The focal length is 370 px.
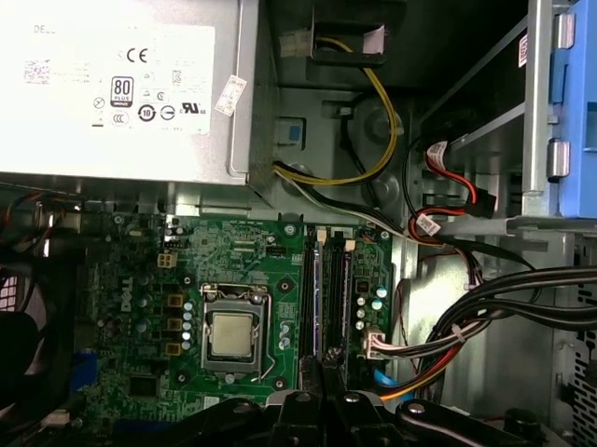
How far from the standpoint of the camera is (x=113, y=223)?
0.285 m

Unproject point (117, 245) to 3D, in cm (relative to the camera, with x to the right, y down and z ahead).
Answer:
(-14.1, 1.4, 28.5)

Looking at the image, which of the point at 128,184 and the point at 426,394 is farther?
the point at 426,394

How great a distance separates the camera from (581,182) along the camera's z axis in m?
0.132

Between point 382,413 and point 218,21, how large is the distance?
0.150 metres

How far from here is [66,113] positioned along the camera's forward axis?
0.143 m

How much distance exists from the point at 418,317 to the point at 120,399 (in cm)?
24.2

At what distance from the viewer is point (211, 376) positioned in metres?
0.282

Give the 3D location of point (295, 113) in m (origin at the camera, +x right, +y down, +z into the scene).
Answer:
(-0.003, -0.092, 0.297)

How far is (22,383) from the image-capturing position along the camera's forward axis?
0.654 feet

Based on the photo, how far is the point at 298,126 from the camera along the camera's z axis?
297 millimetres

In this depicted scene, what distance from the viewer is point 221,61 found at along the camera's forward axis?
5.64 inches

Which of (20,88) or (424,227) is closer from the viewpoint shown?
(20,88)

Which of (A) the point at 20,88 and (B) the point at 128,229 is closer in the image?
(A) the point at 20,88

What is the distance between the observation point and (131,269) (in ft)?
0.933

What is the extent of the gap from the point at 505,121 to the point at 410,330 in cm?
18.6

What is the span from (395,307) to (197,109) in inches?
8.59

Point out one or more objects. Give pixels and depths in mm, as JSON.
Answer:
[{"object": "square silver processor socket", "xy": [231, 333], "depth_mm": 277}]
